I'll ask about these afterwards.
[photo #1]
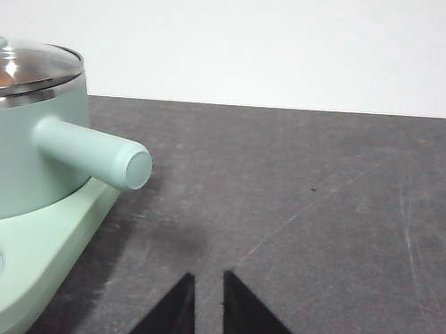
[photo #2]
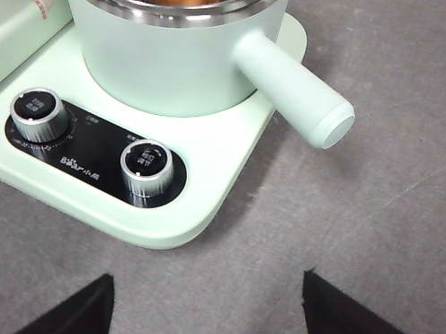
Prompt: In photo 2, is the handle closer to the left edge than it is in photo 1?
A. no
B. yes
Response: A.

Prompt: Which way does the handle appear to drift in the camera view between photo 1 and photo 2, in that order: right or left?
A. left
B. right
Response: B.

